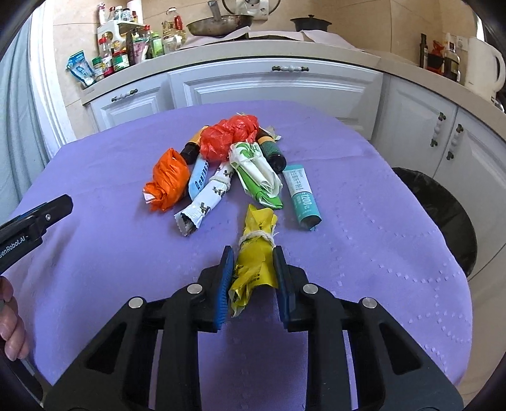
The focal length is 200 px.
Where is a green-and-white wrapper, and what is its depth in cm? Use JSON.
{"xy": [256, 170], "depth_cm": 16.5}
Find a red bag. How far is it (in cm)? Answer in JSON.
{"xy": [229, 134], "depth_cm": 20.2}
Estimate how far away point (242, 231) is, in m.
0.148
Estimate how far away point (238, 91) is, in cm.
55.2
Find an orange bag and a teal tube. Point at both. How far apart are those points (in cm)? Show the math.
Orange bag: pixel (167, 183), depth ≈ 15.5 cm
Teal tube: pixel (301, 193), depth ≈ 15.7 cm
Gap across the image ≈ 11.4 cm
Depth gap = 15.7 - 15.5 = 0.2 cm
Distance = sqrt(gap across the image^2 + depth gap^2) = sqrt(11.4^2 + 0.2^2) = 11.4 cm
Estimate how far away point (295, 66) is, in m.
0.501
